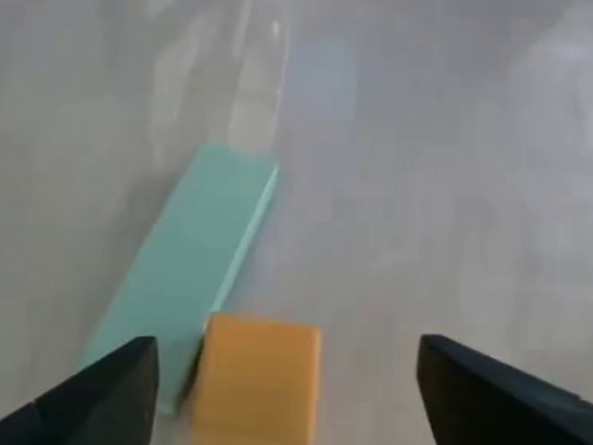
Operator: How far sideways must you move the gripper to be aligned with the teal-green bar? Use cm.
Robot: left 2.9
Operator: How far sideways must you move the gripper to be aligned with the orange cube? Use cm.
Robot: left 1.0
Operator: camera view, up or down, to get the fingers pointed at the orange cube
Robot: down
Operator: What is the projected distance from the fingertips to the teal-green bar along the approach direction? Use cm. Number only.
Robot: 4.7
